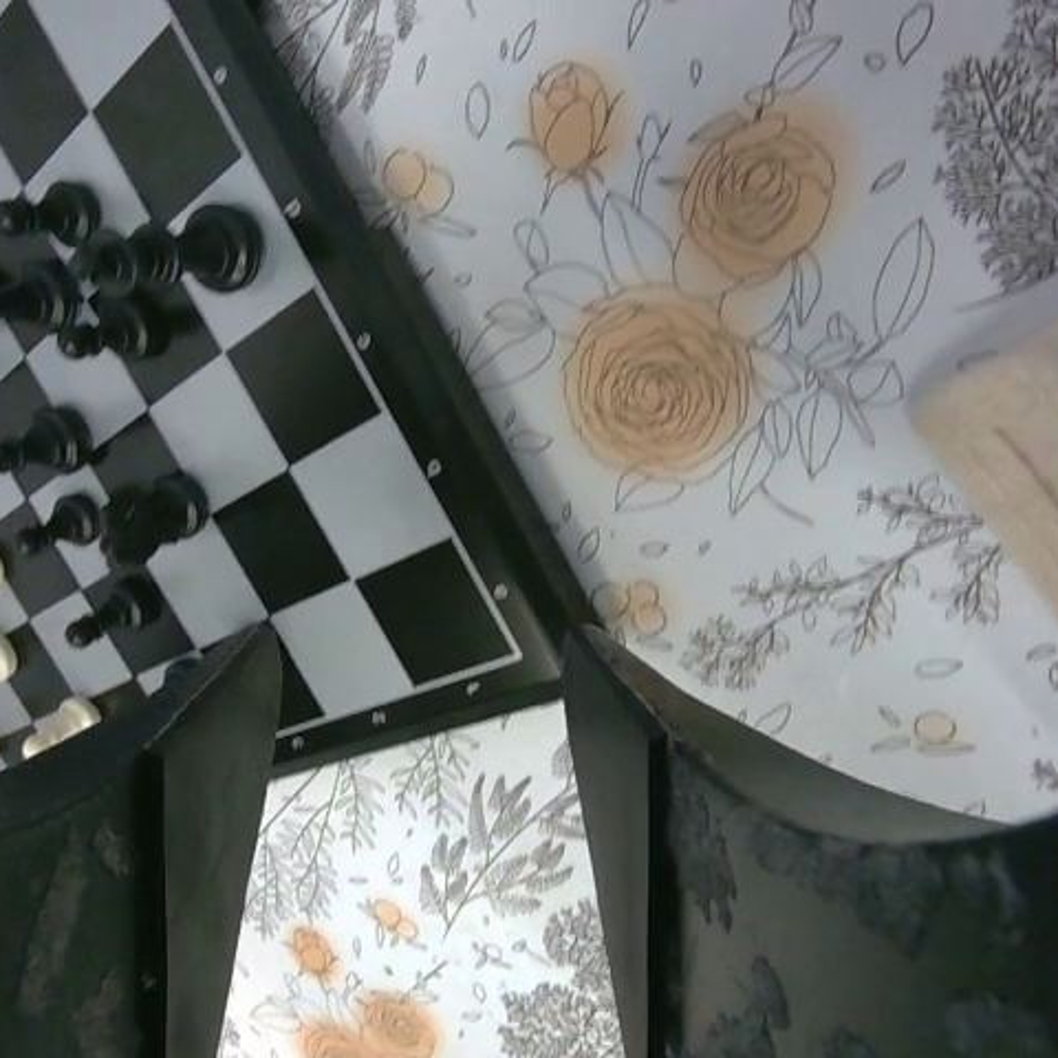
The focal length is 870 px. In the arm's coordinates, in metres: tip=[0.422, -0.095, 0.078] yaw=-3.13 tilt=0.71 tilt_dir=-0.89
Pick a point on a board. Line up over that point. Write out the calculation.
Board: pixel (375, 530)
Spot straight below the gripper: (528, 555)
Gap right in the picture ≈ -0.038 m
Gap up in the picture ≈ 0.001 m
Picture right, in the arm's axes = (cos(yaw), sin(yaw)) = (cos(-3.13), sin(-3.13)) = (-1.000, -0.012)
Picture up, in the arm's axes = (-sin(yaw), cos(yaw)) = (0.012, -1.000)
Move = gap right × picture right + gap up × picture up = -0.038 × (-1.000, -0.012) + 0.001 × (0.012, -1.000) = (0.038, -0.001) m
New position = tip + move = (0.422, -0.095) + (0.038, -0.001) = (0.460, -0.096) m
Length of the move = √(0.038² + (-0.001)²) = 0.038 m
Already lined up (within 0.02 m)? 0.038 ≥ 0.02, so no
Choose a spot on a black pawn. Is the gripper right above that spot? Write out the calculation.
Black pawn: pixel (135, 600)
Spot straight below the gripper: (528, 555)
Gap right in the picture ≈ -0.116 m
Gap up in the picture ≈ -0.030 m
Picture right, in the arm's axes = (cos(yaw), sin(yaw)) = (cos(-3.13), sin(-3.13)) = (-1.000, -0.012)
Picture up, in the arm's axes = (-sin(yaw), cos(yaw)) = (0.012, -1.000)
Move = gap right × picture right + gap up × picture up = -0.116 × (-1.000, -0.012) + (-0.030) × (0.012, -1.000) = (0.116, 0.031) m
New position = tip + move = (0.422, -0.095) + (0.116, 0.031) = (0.538, -0.064) m
Length of the move = √(0.116² + 0.031²) = 0.120 m
Lined up (within 0.02 m)? 0.120 ≥ 0.02, so no
